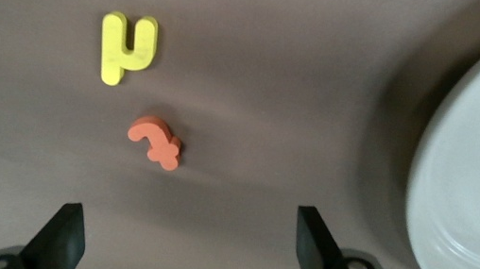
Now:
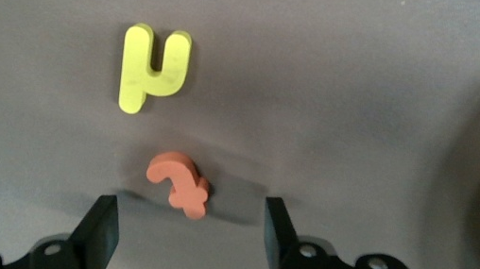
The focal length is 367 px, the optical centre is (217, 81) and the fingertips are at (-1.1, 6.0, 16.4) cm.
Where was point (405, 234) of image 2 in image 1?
[345, 164]
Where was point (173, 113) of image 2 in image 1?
[147, 83]
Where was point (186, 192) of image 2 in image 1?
[161, 148]
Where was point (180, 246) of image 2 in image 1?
[160, 193]
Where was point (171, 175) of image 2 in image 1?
[148, 134]
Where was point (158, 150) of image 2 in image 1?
[137, 113]
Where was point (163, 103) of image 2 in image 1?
[138, 75]
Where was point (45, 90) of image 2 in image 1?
[41, 69]
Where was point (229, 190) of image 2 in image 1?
[197, 145]
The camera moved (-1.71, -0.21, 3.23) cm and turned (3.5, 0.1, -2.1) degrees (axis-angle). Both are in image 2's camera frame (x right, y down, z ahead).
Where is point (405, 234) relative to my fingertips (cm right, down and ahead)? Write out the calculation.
In image 1: (345, 164)
Lens distortion: small
Corrected for the turn = (345, 164) rotated by (-3.5, -0.1, 2.1) degrees = (343, 193)
Disparity in x = 343 − 405 = -62 px
Pixels from centre = 343 − 217 = 126 px
Depth = (focal length × move right − pixels from centre × move ahead) ÷ disparity = (367 × (-1.71) − 126 × 3.23) ÷ (-62) = (-627.57 − 406.98) ÷ (-62) = -1034.55 ÷ (-62) = 16.7 cm
Right of the camera = (x − centre x) × depth ÷ focal length = (405 − 217) × 16.7 ÷ 367 = 8.6 cm
Down from the camera = (y − centre y) × depth ÷ focal length = (234 − 81) × 16.7 ÷ 367 = 7.0 cm
From the fingertips = (right, down, depth) − fingertips = (8.6, 7.0, 16.7) − (-1.1, 6.0, 16.4) = (9.7, 1.0, 0.3) cm
Between the fingers? no
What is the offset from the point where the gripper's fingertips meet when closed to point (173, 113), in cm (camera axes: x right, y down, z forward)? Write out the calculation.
In image 1: (147, 83)
Lens distortion: small
Corrected for the turn = (147, 83) rotated by (-3.5, -0.1, 2.1) degrees = (146, 103)
Disparity in x = 146 − 173 = -27 px
Pixels from centre = 146 − 217 = -71 px
Depth = (focal length × move right − pixels from centre × move ahead) ÷ disparity = (367 × (-1.71) − (-71) × 3.23) ÷ (-27) = (-627.57 − (-229.33)) ÷ (-27) = -398.24 ÷ (-27) = 14.7 cm
Right of the camera = (x − centre x) × depth ÷ focal length = (173 − 217) × 14.7 ÷ 367 = -1.8 cm
Down from the camera = (y − centre y) × depth ÷ focal length = (113 − 81) × 14.7 ÷ 367 = 1.3 cm
From the fingertips = (right, down, depth) − fingertips = (-1.8, 1.3, 14.7) − (-1.1, 6.0, 16.4) = (-0.7, -4.7, -1.7) cm
Between the fingers? no
